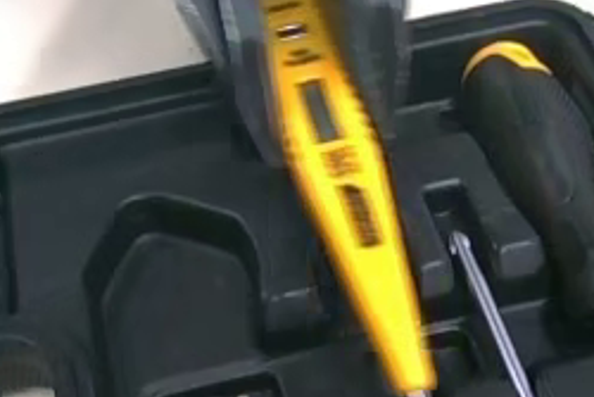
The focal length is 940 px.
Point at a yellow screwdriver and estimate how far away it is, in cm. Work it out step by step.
Location: (333, 158)
Opposite edges: (320, 231), (393, 202)
Span in pixels = √((393 − 320)² + (231 − 202)²) = 79 px
Actual span ≈ 1.6 cm
Distance = focal length × actual span ÷ span in pixels = 940 × 1.6 ÷ 79 = 19.0 cm
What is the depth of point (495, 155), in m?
0.232
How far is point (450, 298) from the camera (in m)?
0.214
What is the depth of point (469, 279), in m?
0.213
